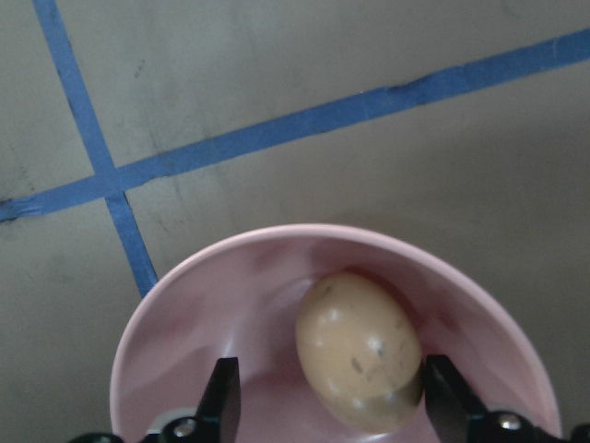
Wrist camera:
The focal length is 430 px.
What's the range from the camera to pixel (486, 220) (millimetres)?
approx. 157 mm
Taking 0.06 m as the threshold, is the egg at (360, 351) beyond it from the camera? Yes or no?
yes
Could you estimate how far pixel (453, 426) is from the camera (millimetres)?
approx. 125 mm
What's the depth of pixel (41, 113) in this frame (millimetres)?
approx. 181 mm
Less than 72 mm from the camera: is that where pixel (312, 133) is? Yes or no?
no
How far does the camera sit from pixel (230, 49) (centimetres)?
approx. 16.2 cm
